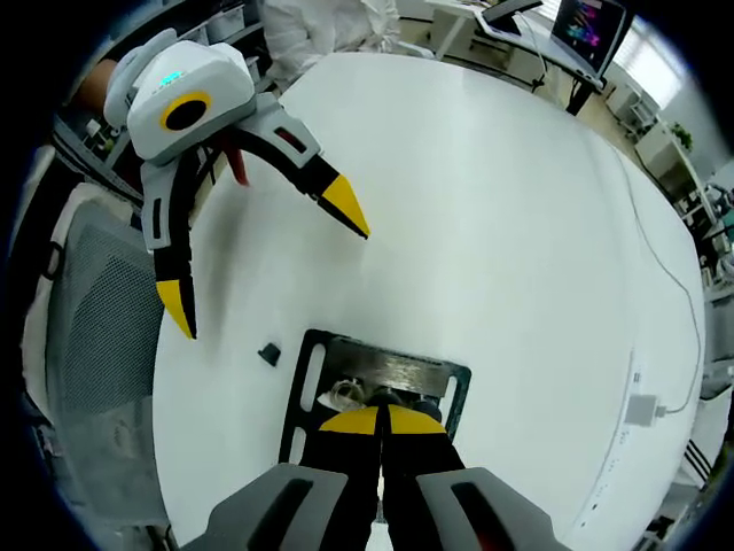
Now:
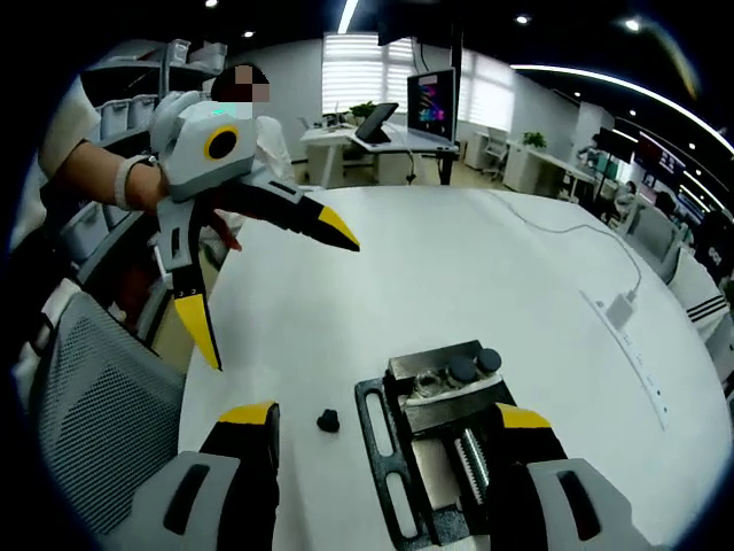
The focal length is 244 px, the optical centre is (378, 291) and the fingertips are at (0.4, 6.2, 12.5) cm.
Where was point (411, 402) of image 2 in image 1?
[324, 401]
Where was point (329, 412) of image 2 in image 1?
[271, 348]
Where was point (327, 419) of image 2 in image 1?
[267, 354]
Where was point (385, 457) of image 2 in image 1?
[303, 411]
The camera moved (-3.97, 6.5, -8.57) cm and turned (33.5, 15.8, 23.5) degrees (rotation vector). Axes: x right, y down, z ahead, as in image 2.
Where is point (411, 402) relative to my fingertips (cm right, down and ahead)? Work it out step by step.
Match in image 1: (324, 401)
Lens distortion: small
Without the rotation = (324, 401) rotated by (-33.5, -15.8, -23.5) degrees = (316, 768)
Parallax in y = 768 - 402 = 366 px
Pixels from centre = 768 - 291 = 477 px
Depth = (focal length * move down - pixels from centre * move ahead) / parallax = (244 * 6.5 - 477 * (-8.57)) / 366 = (1586 - (-4087.89)) / 366 = 5673.89 / 366 = 15.5 cm
Right of the camera ~ 2.3 cm
Down from the camera ~ 7.7 cm
Offset = (right, down, depth) - fingertips = (2.3, 7.7, 15.5) - (0.4, 6.2, 12.5) = (1.9, 1.5, 3.0) cm
Between the fingers? no
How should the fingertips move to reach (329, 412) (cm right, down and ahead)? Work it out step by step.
Match in image 1: (271, 348)
Lens distortion: small
Without the rotation = (271, 348) rotated by (-33.5, -15.8, -23.5) degrees = (186, 700)
Parallax in y = 700 - 412 = 288 px
Pixels from centre = 700 - 291 = 409 px
Depth = (focal length * move down - pixels from centre * move ahead) / parallax = (244 * 6.5 - 409 * (-8.57)) / 288 = (1586 - (-3505.13)) / 288 = 5091.13 / 288 = 17.7 cm
Right of the camera ~ -3.9 cm
Down from the camera ~ 9.8 cm
Offset = (right, down, depth) - fingertips = (-3.9, 9.8, 17.7) - (0.4, 6.2, 12.5) = (-4.3, 3.6, 5.2) cm
Between the fingers? no
